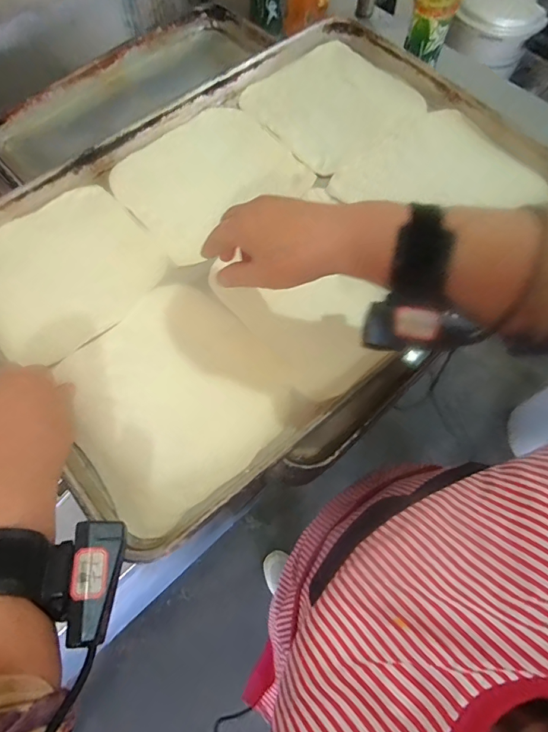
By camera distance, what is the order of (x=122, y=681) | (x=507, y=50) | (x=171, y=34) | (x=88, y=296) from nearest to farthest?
(x=88, y=296) < (x=171, y=34) < (x=122, y=681) < (x=507, y=50)

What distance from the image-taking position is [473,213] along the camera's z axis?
0.274 meters

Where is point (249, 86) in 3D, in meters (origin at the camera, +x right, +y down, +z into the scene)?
(-0.032, -0.358, 0.533)

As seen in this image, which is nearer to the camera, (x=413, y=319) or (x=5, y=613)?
(x=5, y=613)

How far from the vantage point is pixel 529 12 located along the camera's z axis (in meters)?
1.212

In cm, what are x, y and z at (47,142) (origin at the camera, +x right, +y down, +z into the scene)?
(-29.7, -29.1, 53.4)

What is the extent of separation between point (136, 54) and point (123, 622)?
1214 millimetres

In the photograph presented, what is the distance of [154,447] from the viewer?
36.5 centimetres

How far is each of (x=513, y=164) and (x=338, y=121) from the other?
217 mm

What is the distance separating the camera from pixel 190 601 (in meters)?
1.181

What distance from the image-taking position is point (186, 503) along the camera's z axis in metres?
0.348

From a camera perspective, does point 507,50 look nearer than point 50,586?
No

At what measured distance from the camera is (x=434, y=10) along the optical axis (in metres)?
0.651

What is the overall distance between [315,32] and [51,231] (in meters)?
0.435

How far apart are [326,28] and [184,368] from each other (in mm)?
506

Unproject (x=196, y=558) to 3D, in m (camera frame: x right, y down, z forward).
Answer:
(-0.229, 0.565, 1.216)

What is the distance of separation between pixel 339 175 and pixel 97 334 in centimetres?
32.2

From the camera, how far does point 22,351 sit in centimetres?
39.7

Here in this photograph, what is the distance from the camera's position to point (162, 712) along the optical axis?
42.45 inches

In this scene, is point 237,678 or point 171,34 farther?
point 237,678

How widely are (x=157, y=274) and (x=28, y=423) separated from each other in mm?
211

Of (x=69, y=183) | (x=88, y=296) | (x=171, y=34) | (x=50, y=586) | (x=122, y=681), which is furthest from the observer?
(x=122, y=681)

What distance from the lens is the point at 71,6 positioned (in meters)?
0.782
